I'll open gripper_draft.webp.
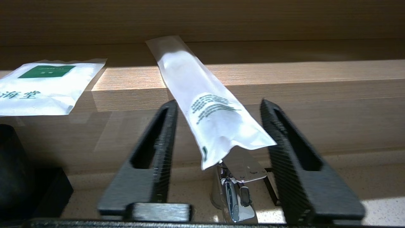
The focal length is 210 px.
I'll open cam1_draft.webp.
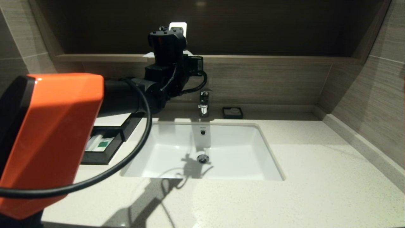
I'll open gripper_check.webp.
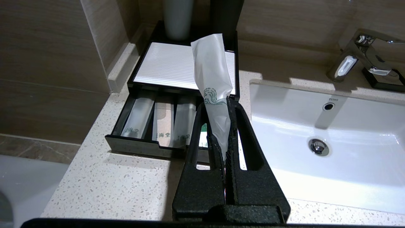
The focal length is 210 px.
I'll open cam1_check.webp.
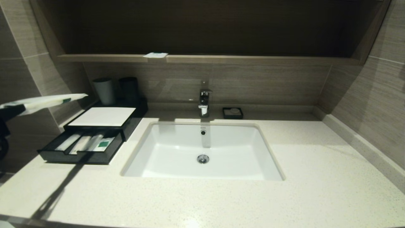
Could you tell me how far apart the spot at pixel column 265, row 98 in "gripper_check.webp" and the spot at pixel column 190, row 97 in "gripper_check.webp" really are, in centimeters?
26.4 cm
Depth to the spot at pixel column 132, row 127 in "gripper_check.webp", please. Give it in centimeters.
36.6 cm
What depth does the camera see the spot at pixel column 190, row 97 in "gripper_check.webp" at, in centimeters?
41.5 cm
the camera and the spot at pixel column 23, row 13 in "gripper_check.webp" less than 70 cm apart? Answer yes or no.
Yes
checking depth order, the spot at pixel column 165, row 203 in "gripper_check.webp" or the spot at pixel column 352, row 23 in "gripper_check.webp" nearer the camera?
The spot at pixel column 165, row 203 in "gripper_check.webp"
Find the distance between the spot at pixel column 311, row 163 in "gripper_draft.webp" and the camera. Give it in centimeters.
8.8 cm
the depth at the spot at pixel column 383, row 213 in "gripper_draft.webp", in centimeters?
40.7 cm
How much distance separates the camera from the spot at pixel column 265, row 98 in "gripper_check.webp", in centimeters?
58.4 cm
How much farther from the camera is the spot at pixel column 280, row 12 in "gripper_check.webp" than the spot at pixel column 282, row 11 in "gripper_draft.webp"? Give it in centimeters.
21.3 cm
